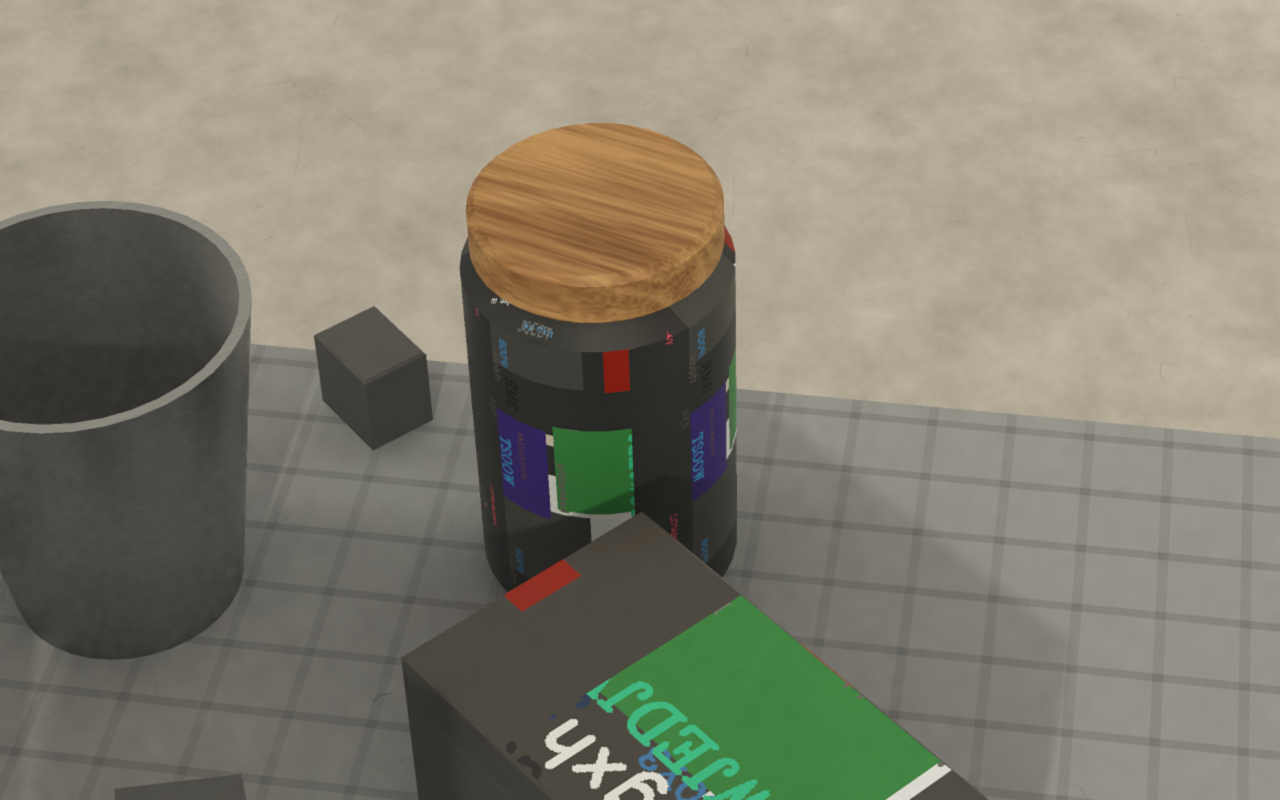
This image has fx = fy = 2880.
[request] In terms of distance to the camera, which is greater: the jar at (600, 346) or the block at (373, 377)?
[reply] The block.
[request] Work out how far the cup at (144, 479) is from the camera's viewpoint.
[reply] 27.6 inches.
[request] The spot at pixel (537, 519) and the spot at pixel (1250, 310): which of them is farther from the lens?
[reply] The spot at pixel (1250, 310).
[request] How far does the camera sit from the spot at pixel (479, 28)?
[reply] 80.5 inches.
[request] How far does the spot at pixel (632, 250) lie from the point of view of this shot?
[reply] 26.7 inches.
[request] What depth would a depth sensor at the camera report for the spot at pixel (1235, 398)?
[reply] 68.6 inches.
